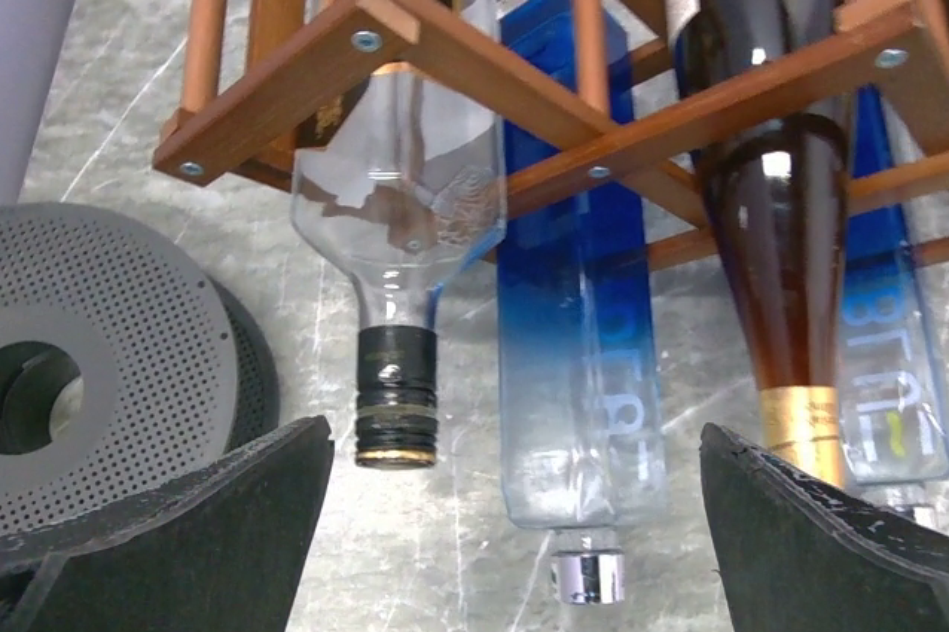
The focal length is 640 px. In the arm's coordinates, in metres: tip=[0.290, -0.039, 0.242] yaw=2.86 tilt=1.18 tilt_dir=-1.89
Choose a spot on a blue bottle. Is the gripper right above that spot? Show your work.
Blue bottle: at (582, 430)
Where the gripper would land: (488, 504)
Offset right in the picture ≈ 0.037 m
Offset up in the picture ≈ 0.026 m
Picture right, in the arm's axes = (cos(yaw), sin(yaw)) = (cos(2.86), sin(2.86)) = (-0.961, 0.278)
Picture up, in the arm's axes = (-sin(yaw), cos(yaw)) = (-0.278, -0.961)
Move = offset right × picture right + offset up × picture up = 0.037 × (-0.961, 0.278) + 0.026 × (-0.278, -0.961) = (-0.043, -0.015) m
New position = tip + move = (0.290, -0.039) + (-0.043, -0.015) = (0.247, -0.054) m
Distance to move = √((-0.043)² + (-0.015)²) = 0.046 m
Lined up (within 0.02 m)? 0.046 ≥ 0.02, so no
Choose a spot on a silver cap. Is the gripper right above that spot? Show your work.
Silver cap: at (586, 573)
Where the gripper would land: (488, 504)
Offset right in the picture ≈ 0.043 m
Offset up in the picture ≈ -0.034 m
Picture right, in the arm's axes = (cos(yaw), sin(yaw)) = (cos(2.86), sin(2.86)) = (-0.961, 0.278)
Picture up, in the arm's axes = (-sin(yaw), cos(yaw)) = (-0.278, -0.961)
Move = offset right × picture right + offset up × picture up = 0.043 × (-0.961, 0.278) + (-0.034) × (-0.278, -0.961) = (-0.032, 0.045) m
New position = tip + move = (0.290, -0.039) + (-0.032, 0.045) = (0.258, 0.006) m
Distance to move = √((-0.032)² + 0.045²) = 0.055 m
Lined up (within 0.02 m)? 0.055 ≥ 0.02, so no
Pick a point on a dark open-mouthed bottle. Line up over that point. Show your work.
Dark open-mouthed bottle: at (771, 171)
Where the gripper would land: (488, 504)
Offset right in the picture ≈ 0.104 m
Offset up in the picture ≈ 0.121 m
Picture right, in the arm's axes = (cos(yaw), sin(yaw)) = (cos(2.86), sin(2.86)) = (-0.961, 0.278)
Picture up, in the arm's axes = (-sin(yaw), cos(yaw)) = (-0.278, -0.961)
Move = offset right × picture right + offset up × picture up = 0.104 × (-0.961, 0.278) + 0.121 × (-0.278, -0.961) = (-0.134, -0.087) m
New position = tip + move = (0.290, -0.039) + (-0.134, -0.087) = (0.156, -0.126) m
Distance to move = √((-0.134)² + (-0.087)²) = 0.160 m
Lined up to begin with (within 0.02 m)? 0.160 ≥ 0.02, so no
